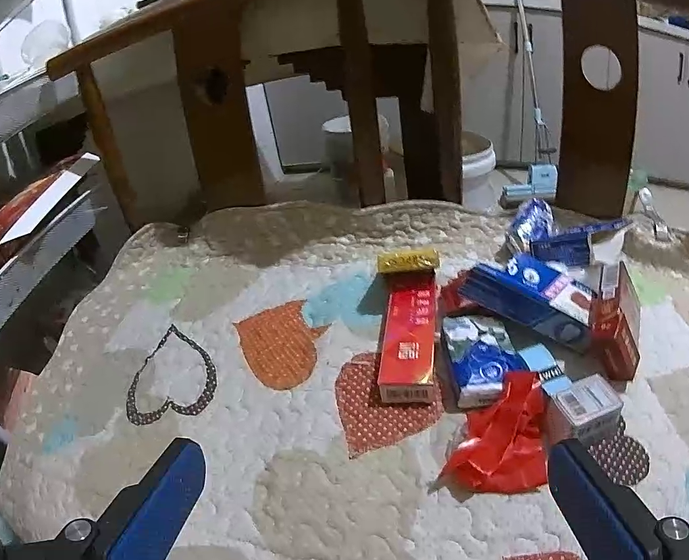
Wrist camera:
Q1. Is it the case that the point at [152, 74] is closer to the camera than the point at [417, 57]?
A1. no

Q2. Looking at this photo, would you say the point at [170, 367] is nearer to the camera than the point at [397, 426]?
A2. no

Q3. How far is the point at [152, 74] to the point at [388, 486]? Reply in plain English.
A3. My estimate is 22.2in.

Q4. Work out whether the point at [168, 43] or the point at [388, 486] is the more distant one. Reply in plain English.
A4. That's the point at [168, 43].

